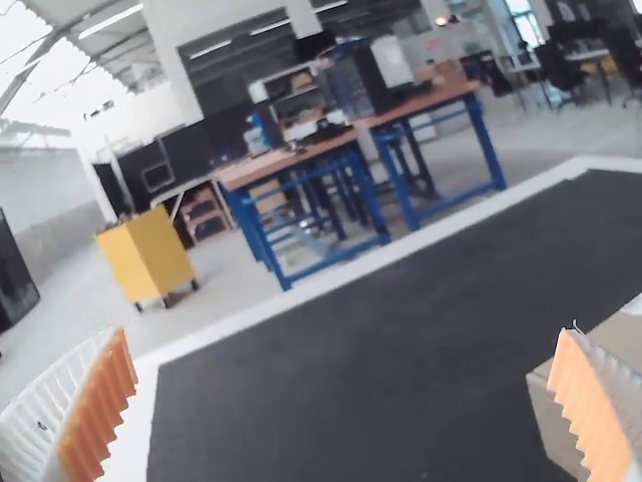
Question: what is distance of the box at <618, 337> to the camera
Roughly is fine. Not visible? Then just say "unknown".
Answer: 0.37 m

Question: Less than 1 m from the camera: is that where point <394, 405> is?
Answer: yes

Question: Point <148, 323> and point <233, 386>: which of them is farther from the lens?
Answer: point <148, 323>

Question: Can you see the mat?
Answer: yes

